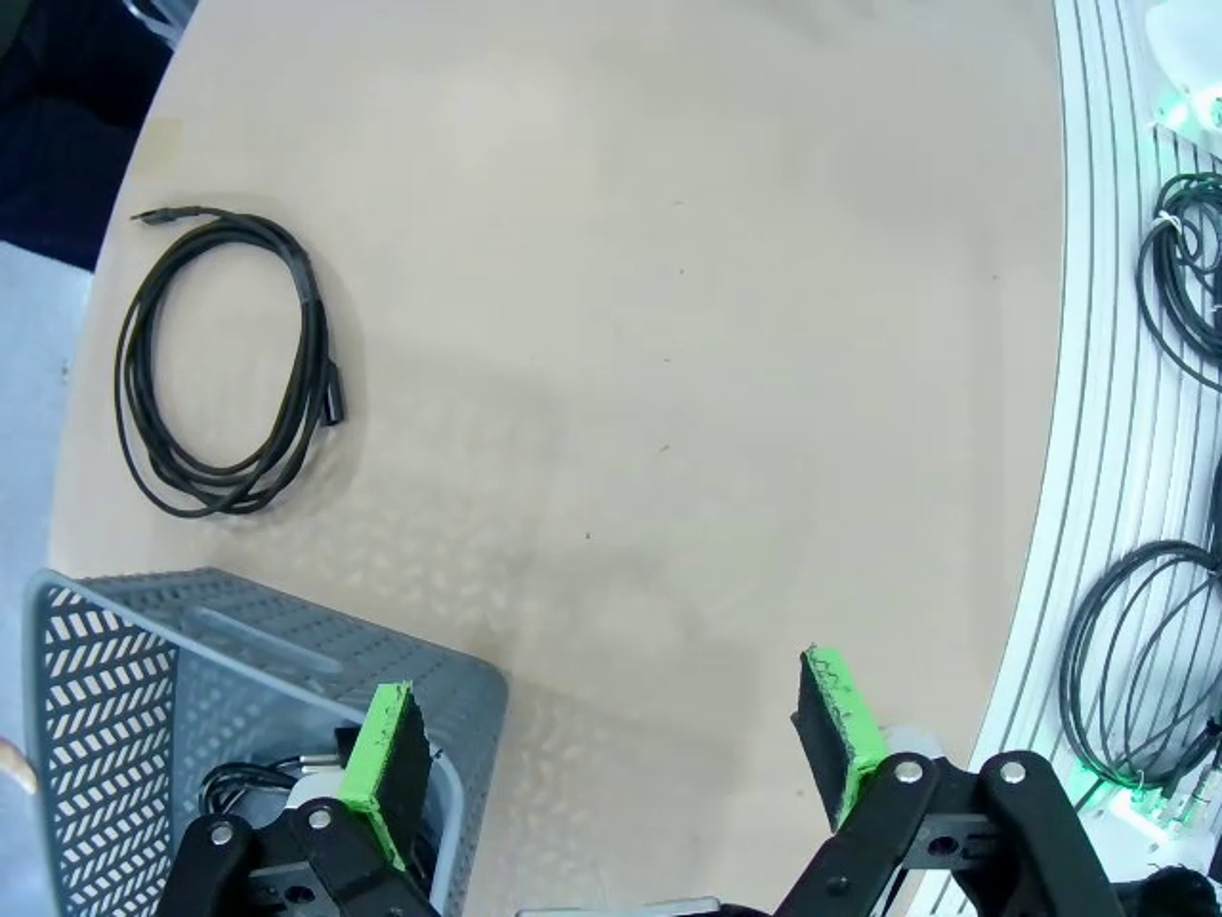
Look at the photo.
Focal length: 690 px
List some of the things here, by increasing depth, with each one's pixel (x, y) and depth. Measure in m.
gray plastic basket: [140, 686], 0.314 m
coiled black cable: [314, 396], 0.327 m
coiled black cable: [226, 784], 0.331 m
coiled black cable: [1180, 253], 0.449 m

